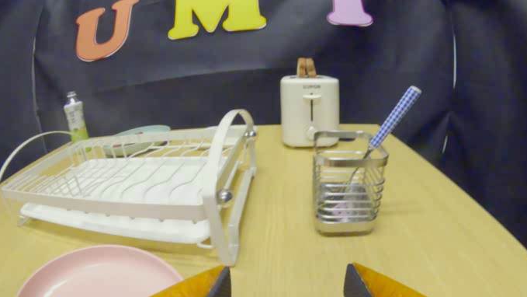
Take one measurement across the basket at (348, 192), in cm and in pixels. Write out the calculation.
Real size ~ 7.3 cm
Opposite edges: (312, 182), (383, 185)
Size in the image = sqrt((383 - 312)**2 + (185 - 182)**2) = 71 px
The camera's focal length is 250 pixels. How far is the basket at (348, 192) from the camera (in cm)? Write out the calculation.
Distance from the camera = focal length * real size / size in the image = 250 * 7.3 / 71 = 25.7 cm
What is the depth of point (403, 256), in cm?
22.7
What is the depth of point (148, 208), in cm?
17.6
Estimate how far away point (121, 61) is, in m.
0.655
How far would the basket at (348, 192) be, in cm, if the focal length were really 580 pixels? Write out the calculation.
Distance from the camera = focal length * real size / size in the image = 580 * 7.3 / 71 = 59.6 cm
